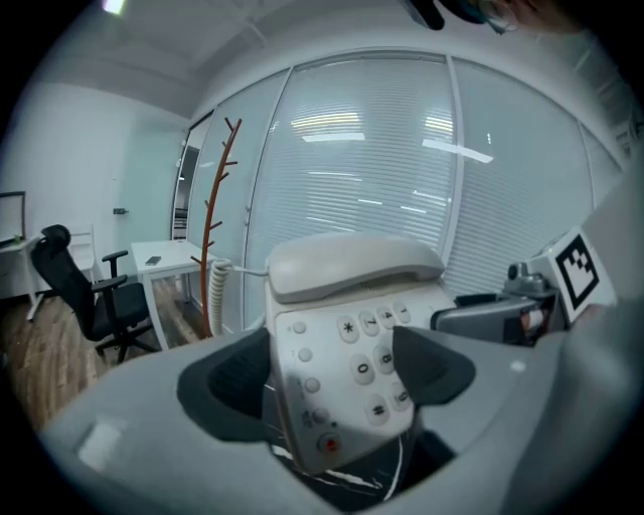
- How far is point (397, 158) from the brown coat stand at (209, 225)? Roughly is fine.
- Approximately 41 inches.
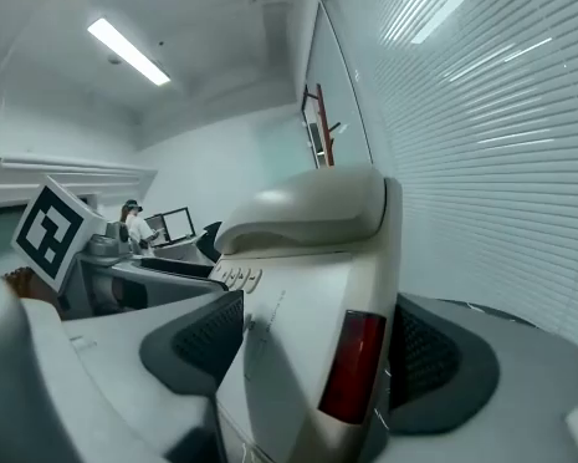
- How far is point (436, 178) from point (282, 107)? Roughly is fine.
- Approximately 113 inches.
